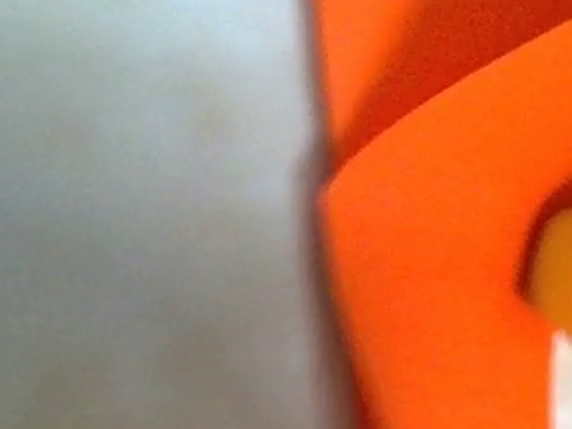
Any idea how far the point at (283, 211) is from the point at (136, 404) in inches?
1.0 inches
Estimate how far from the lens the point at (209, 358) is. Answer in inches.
3.3 inches
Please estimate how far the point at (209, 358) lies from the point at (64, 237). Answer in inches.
0.8 inches
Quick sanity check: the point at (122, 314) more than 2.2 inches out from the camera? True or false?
true
